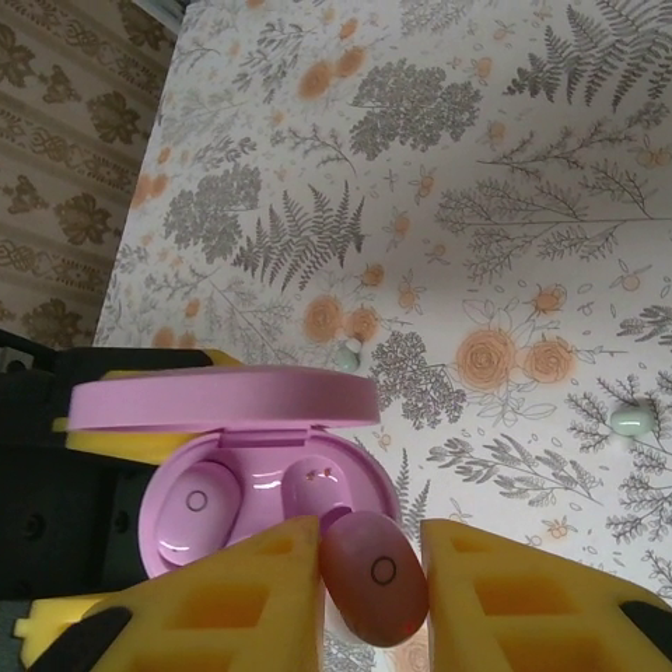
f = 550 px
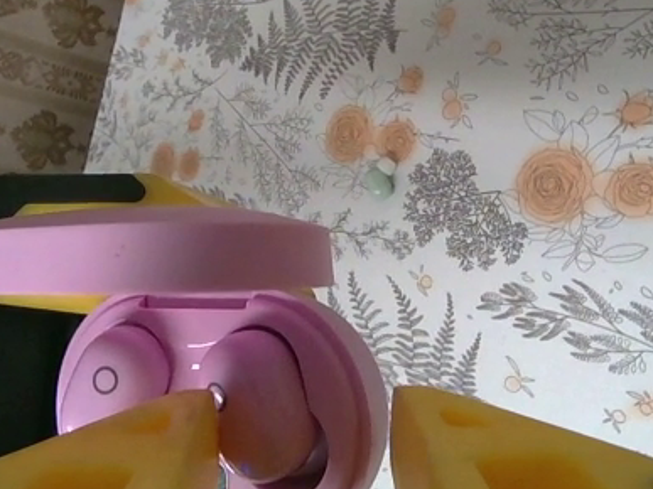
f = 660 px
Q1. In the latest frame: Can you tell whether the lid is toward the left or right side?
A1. left

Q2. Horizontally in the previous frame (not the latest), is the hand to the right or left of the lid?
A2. right

